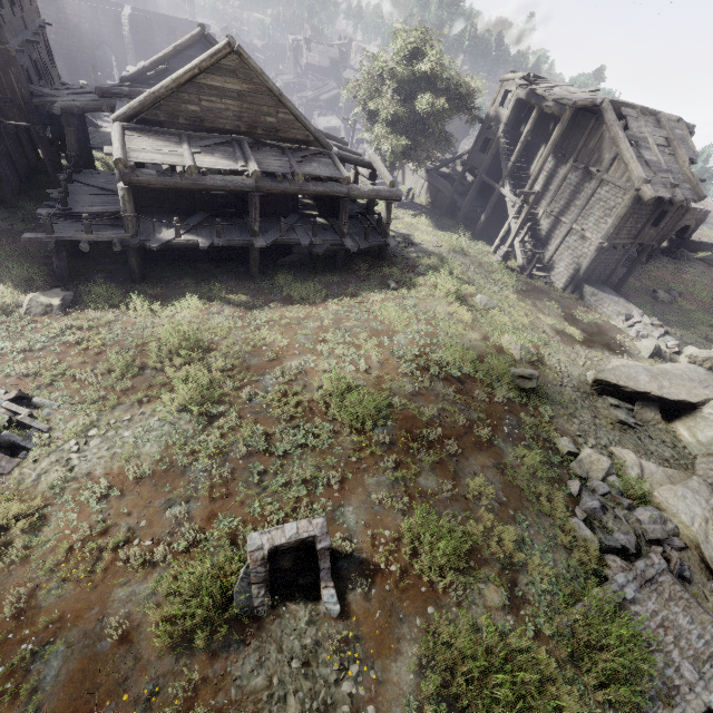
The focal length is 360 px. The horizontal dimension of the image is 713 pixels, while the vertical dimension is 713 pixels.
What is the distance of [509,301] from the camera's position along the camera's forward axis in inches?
736

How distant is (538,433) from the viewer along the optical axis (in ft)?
36.0

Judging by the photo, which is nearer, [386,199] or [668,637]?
[668,637]

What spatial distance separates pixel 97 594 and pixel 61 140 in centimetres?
2500

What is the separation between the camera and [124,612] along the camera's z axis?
222 inches

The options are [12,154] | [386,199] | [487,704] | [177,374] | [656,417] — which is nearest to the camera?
[487,704]

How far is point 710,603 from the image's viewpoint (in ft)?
25.7

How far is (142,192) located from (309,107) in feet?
158

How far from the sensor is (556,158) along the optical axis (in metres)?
23.0

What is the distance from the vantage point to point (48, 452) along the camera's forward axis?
817 cm

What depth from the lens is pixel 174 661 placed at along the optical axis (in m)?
5.25

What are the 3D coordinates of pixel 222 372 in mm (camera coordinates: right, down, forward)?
(-4148, 499, 11016)

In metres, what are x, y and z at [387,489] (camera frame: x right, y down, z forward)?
(0.69, 3.00, 8.02)

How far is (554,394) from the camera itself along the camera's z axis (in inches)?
514

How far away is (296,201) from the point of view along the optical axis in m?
17.5

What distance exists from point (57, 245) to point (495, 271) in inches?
835

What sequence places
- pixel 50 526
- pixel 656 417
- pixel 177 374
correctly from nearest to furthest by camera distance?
pixel 50 526 → pixel 177 374 → pixel 656 417

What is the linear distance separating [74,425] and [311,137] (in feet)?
47.9

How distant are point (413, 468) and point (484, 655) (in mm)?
3526

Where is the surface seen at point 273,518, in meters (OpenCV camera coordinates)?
(-1.70, 3.32, 7.30)

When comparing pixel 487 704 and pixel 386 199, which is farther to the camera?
pixel 386 199

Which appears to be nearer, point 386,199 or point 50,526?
point 50,526

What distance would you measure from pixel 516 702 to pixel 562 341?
50.5ft
